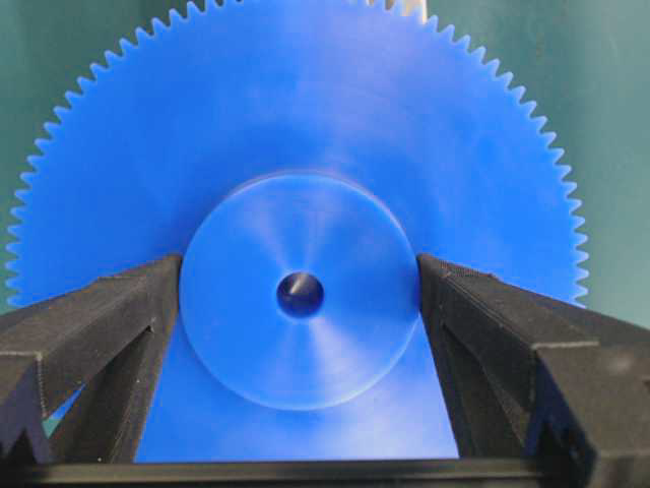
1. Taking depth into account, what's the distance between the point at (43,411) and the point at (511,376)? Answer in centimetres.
7.3 centimetres.
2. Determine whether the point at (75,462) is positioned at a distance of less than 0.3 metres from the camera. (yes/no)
Yes.
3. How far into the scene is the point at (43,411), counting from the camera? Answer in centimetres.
9.7 centimetres.
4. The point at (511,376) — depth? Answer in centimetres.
10.2 centimetres.
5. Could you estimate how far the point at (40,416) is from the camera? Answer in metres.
0.096 metres.
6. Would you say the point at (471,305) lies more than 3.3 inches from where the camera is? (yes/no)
Yes.
